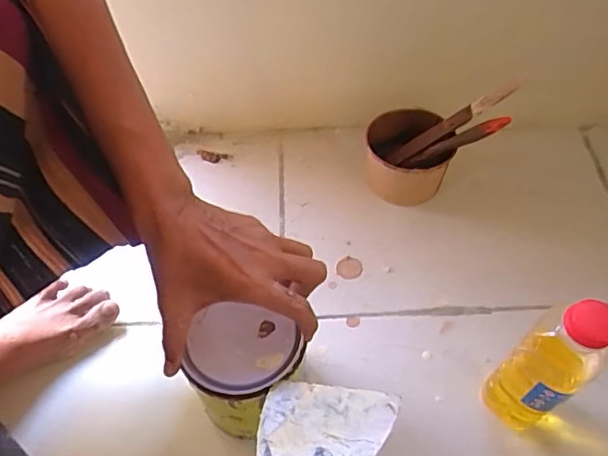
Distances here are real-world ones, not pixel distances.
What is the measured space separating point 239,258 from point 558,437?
0.34 meters

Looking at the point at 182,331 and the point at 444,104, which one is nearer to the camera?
the point at 182,331

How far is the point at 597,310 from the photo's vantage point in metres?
0.34

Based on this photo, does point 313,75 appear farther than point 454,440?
Yes

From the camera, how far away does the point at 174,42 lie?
628mm

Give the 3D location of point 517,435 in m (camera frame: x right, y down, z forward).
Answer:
(0.196, 0.191, 0.481)

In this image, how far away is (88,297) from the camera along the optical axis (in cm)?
56.2

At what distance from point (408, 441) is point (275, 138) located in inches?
16.29

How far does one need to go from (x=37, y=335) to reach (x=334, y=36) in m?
0.47

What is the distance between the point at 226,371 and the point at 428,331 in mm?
243

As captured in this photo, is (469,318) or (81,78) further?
(469,318)

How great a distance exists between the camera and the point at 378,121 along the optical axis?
627 millimetres

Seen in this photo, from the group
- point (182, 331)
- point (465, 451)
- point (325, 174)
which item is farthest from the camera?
point (325, 174)

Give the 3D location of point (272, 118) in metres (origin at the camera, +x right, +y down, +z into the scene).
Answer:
(-0.044, -0.150, 0.719)

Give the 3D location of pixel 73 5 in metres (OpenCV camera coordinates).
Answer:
(-0.135, -0.131, 0.307)

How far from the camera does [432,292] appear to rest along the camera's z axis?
569mm

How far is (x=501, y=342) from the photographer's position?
0.53 m

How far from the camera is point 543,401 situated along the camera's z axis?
1.354 feet

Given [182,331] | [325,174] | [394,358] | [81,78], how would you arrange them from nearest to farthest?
[81,78], [182,331], [394,358], [325,174]

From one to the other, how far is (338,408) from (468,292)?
0.26 meters

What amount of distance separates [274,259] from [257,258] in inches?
0.53

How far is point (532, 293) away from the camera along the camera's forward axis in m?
0.56

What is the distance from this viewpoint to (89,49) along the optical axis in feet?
1.04
